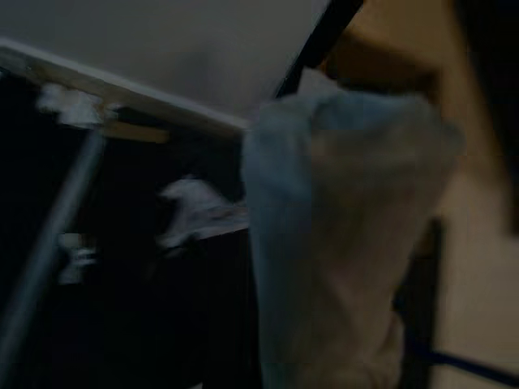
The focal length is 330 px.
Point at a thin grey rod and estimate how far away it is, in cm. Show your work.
Position in the image: (49, 244)
Edge pixels: (33, 251), (55, 260)
Apparent size = sqrt((55 - 33)^2 + (260 - 251)^2) = 24 px
Physical size: about 4.2 cm
Distance from the camera = focal length * physical size / apparent size = 330 * 4.2 / 24 = 57.8 cm
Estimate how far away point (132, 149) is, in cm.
68.4
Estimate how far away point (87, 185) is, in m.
0.645
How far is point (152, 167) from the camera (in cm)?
68.6
